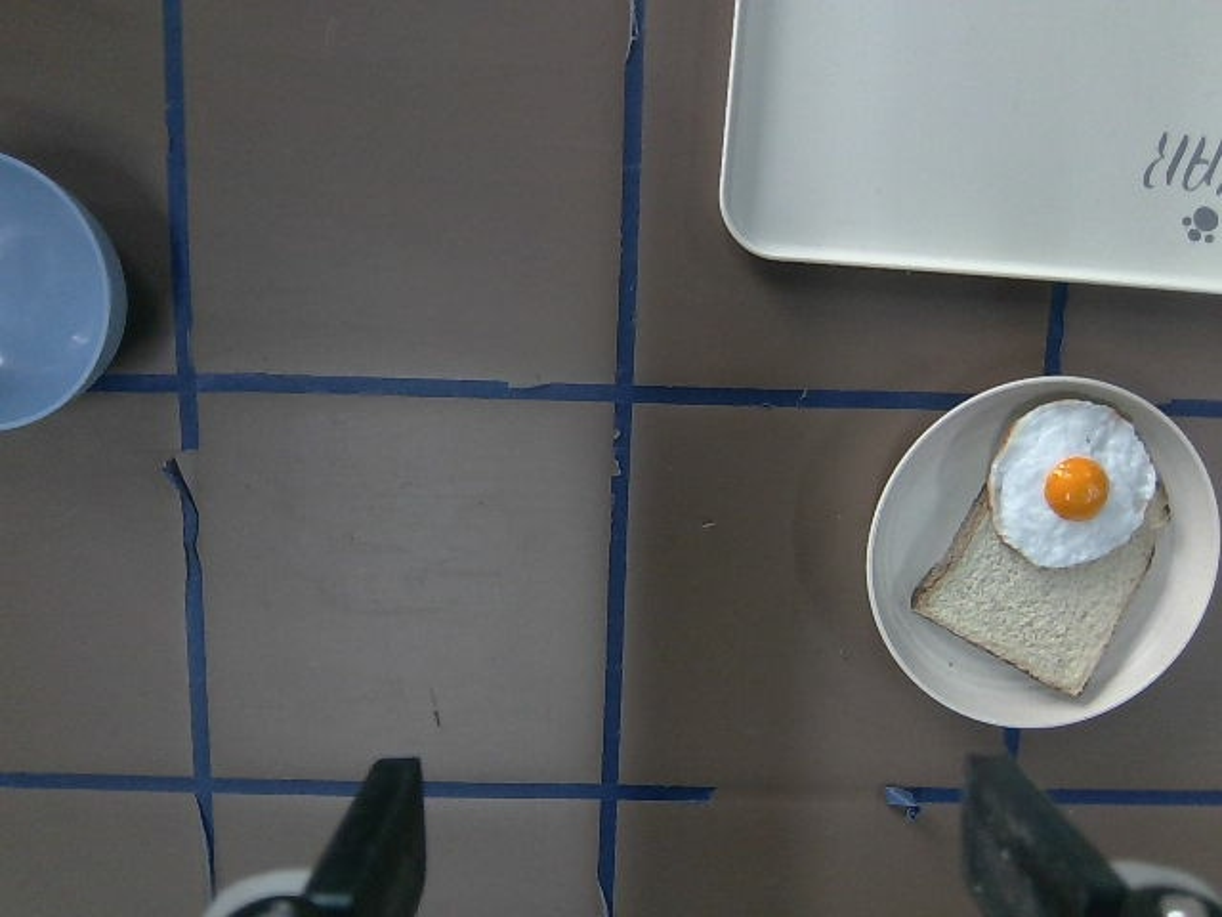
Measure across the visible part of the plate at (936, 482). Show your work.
Physical size ≈ 19.8 cm
Opposite edges: (1043, 377), (1043, 726)
Size in pixels = 726 − 377 = 349 px
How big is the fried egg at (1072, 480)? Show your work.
Physical size ≈ 9.1 cm
Opposite edges: (1033, 560), (1109, 408)
Size in pixels = √((1109 − 1033)² + (560 − 408)²) = 170 px
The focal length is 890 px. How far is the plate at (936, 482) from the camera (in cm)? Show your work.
Distance = focal length × physical size / size in pixels = 890 × 19.8 / 349 = 50.5 cm
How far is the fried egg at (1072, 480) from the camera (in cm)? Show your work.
Distance = focal length × physical size / size in pixels = 890 × 9.1 / 170 = 47.6 cm
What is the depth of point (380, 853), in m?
0.121
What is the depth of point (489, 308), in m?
0.483
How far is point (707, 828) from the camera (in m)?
0.534
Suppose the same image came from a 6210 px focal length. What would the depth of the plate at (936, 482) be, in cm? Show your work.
Distance = focal length × physical size / size in pixels = 6210 × 19.8 / 349 = 352.3 cm
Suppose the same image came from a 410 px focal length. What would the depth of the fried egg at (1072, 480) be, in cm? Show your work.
Distance = focal length × physical size / size in pixels = 410 × 9.1 / 170 = 21.9 cm
